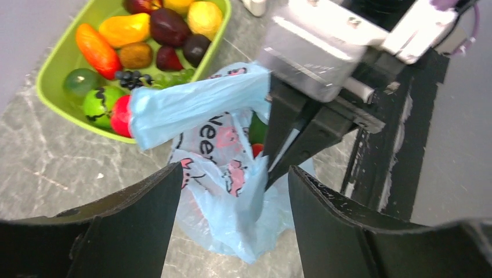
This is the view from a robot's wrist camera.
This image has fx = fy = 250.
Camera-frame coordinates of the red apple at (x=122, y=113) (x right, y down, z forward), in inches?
(-7.8, -1.7, 15.7)

